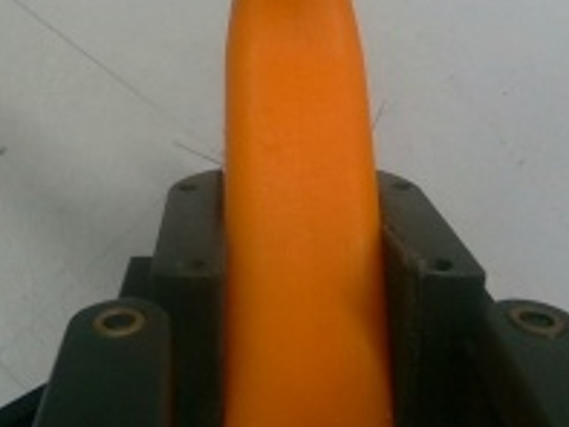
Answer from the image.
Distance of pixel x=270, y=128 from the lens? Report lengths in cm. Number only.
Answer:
9.5
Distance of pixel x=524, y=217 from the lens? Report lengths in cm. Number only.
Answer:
21.6
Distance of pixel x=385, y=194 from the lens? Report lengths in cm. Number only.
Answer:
10.1
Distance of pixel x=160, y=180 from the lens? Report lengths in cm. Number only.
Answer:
20.1
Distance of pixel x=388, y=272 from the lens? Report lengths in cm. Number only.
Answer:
8.7
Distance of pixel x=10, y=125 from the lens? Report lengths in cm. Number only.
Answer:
20.1
